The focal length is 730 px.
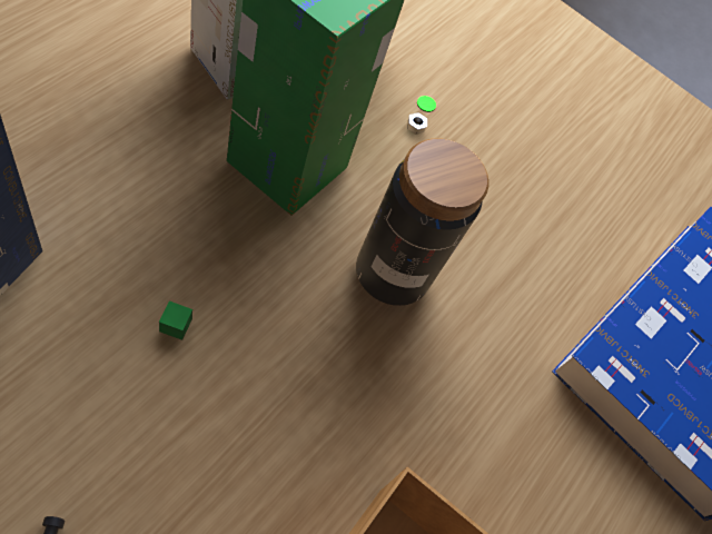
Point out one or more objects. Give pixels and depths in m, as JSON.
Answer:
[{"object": "cube", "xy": [176, 320], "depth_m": 0.515}, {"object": "nut", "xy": [418, 120], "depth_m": 0.675}, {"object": "jar", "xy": [421, 220], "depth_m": 0.473}]

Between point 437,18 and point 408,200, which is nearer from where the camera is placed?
point 408,200

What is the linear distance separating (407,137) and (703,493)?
377mm

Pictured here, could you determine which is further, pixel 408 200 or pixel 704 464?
pixel 704 464

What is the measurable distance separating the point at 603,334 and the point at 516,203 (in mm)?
150

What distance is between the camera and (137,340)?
1.707ft

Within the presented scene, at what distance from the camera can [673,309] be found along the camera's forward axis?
1.946ft

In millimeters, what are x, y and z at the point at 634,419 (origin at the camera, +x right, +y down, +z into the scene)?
(208, 114, 544)

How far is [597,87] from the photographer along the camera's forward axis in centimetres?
75.6

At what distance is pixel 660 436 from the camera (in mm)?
534

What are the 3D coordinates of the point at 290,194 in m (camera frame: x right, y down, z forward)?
(-0.052, -0.058, 0.577)

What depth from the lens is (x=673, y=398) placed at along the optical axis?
1.812 ft

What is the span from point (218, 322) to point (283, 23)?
0.717 ft

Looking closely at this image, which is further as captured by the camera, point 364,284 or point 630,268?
point 630,268

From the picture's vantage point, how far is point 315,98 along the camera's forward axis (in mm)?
480

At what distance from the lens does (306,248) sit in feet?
1.927

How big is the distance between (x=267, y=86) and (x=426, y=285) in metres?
0.187

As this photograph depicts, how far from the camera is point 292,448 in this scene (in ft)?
1.664
